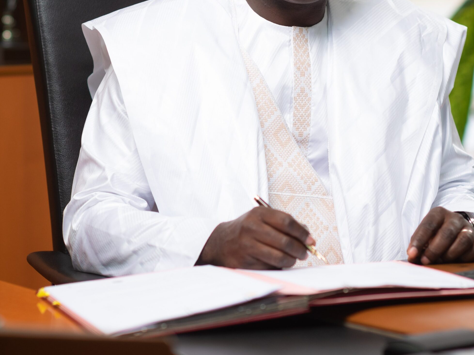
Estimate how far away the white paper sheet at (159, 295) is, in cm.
191.9
